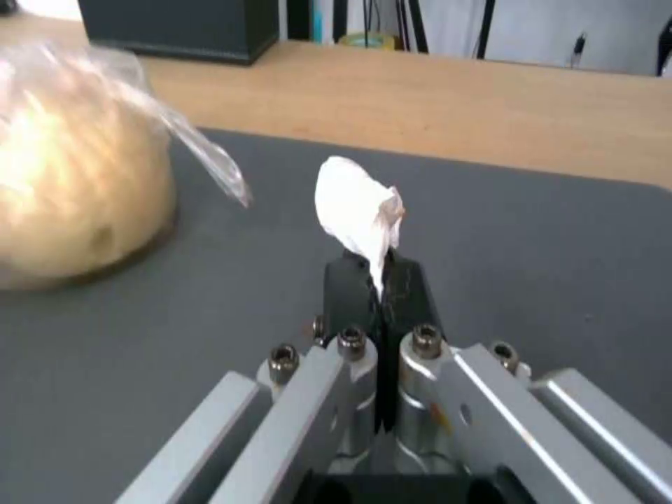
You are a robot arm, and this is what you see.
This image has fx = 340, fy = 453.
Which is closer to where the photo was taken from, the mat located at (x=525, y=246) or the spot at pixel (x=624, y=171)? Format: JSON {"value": "mat located at (x=525, y=246)"}
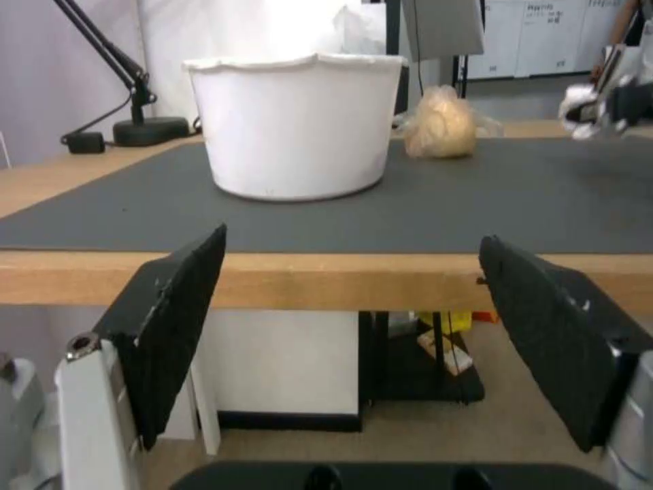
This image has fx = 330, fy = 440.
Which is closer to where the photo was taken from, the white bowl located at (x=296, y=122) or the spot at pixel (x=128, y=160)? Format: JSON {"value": "white bowl located at (x=296, y=122)"}
